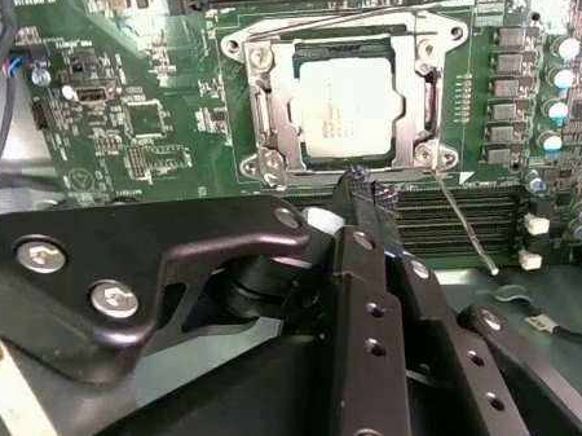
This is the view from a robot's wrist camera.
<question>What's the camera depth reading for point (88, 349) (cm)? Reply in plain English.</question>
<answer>6.7 cm, roughly.</answer>
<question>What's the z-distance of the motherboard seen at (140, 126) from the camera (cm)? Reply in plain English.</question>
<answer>About 24.4 cm.</answer>
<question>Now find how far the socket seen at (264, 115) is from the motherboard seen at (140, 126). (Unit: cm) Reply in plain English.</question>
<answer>I get 6.0 cm.</answer>
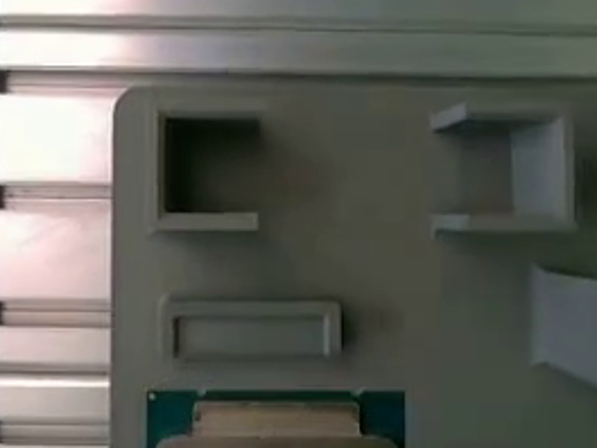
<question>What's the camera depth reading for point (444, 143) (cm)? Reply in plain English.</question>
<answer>31.0 cm, roughly.</answer>
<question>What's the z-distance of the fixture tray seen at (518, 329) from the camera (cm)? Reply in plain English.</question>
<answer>About 31.3 cm.</answer>
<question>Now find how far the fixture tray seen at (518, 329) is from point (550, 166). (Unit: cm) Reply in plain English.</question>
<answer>I get 6.2 cm.</answer>
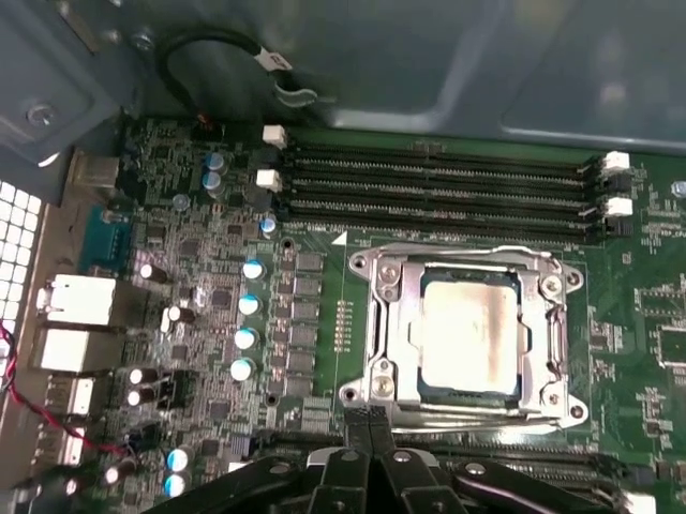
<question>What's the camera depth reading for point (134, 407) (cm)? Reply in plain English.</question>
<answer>17.2 cm, roughly.</answer>
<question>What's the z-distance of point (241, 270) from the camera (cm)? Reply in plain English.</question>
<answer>About 18.5 cm.</answer>
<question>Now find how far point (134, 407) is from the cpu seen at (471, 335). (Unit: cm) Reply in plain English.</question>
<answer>I get 14.0 cm.</answer>
